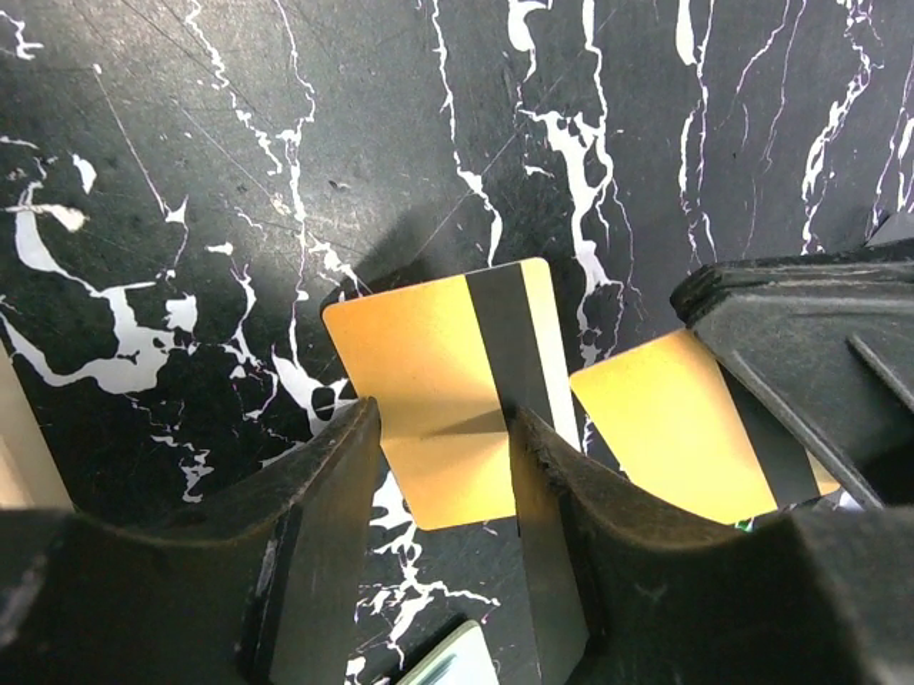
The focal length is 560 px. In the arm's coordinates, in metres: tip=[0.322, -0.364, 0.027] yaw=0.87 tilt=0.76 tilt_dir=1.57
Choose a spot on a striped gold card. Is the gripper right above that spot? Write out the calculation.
Striped gold card: pixel (454, 350)
Going straight down, the gripper lands at: (439, 417)
Offset right in the picture: about 0.001 m
Offset up in the picture: about 0.022 m
Picture right, in the arm's axes = (cos(yaw), sin(yaw)) = (cos(0.87), sin(0.87)) = (0.645, 0.764)
Picture up, in the arm's axes = (-sin(yaw), cos(yaw)) = (-0.764, 0.645)
Move = offset right * picture right + offset up * picture up = 0.001 * (0.645, 0.764) + 0.022 * (-0.764, 0.645) = (-0.016, 0.015) m
New position = tip + move = (0.322, -0.364) + (-0.016, 0.015) = (0.306, -0.349) m
Length of the move = sqrt((-0.016)^2 + 0.015^2) = 0.022 m
Lined up (within 0.02 m)? 0.022 >= 0.02, so no
